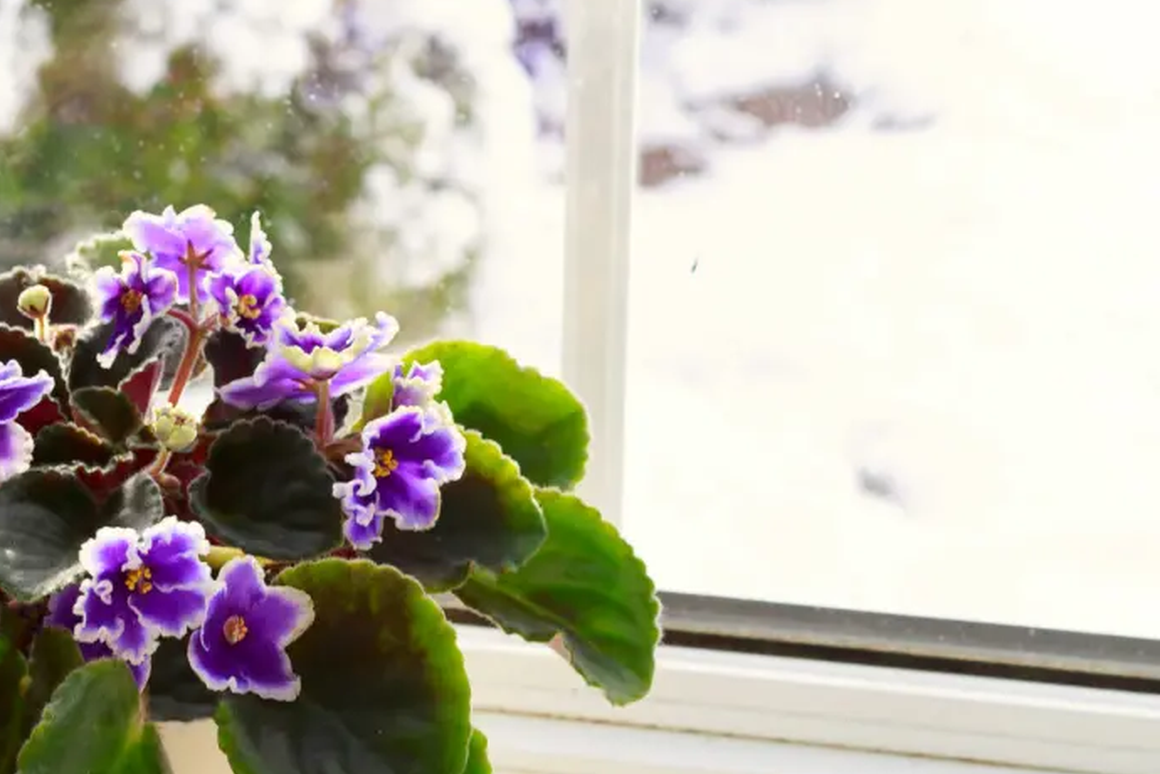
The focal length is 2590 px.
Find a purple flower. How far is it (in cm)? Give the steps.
Location: (315, 364)
Endpoints: (222, 396), (399, 328)
Size in pixels = sqrt((399 - 222)^2 + (396 - 328)^2) = 190 px
Real size: about 4.7 cm
Depth = focal length * real size / size in pixels = 2590 * 4.7 / 190 = 64.1 cm
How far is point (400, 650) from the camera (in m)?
0.612
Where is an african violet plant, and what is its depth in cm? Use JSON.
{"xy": [121, 579], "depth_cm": 59.7}
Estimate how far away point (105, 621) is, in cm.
59.5
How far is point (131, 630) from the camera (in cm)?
59.7
